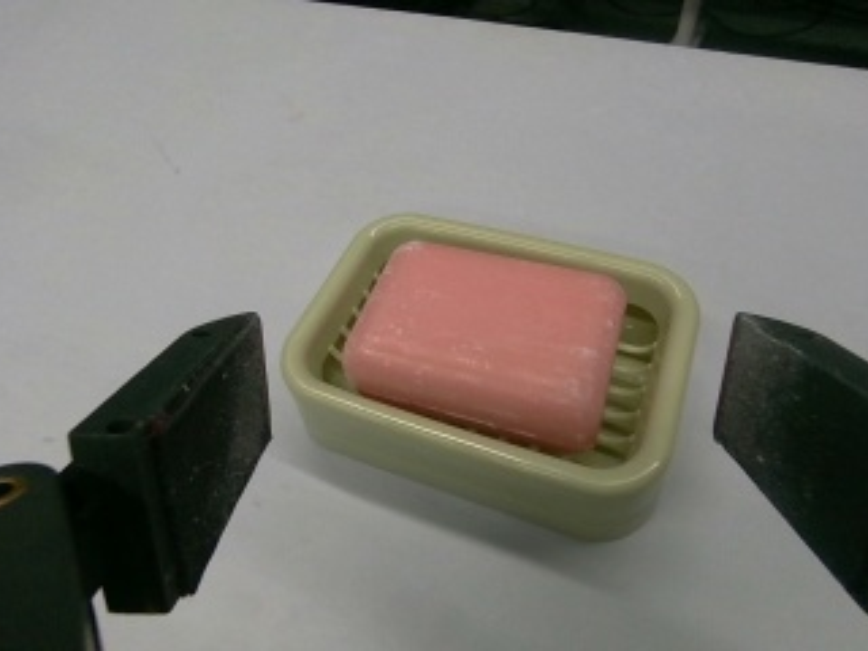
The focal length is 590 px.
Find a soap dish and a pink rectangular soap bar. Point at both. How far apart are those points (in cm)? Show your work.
Soap dish: at (581, 495), depth ≈ 15.7 cm
Pink rectangular soap bar: at (486, 332), depth ≈ 17.0 cm
Offset in the image plane ≈ 5.0 cm
Depth offset = 17.0 - 15.7 = 1.3 cm
Straight-line distance = √(offset in the image plane² + depth offset²) = √(5.0² + 1.3²) = 5.2 cm
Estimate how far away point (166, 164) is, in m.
0.315
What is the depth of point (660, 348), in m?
0.183
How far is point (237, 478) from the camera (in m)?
0.085
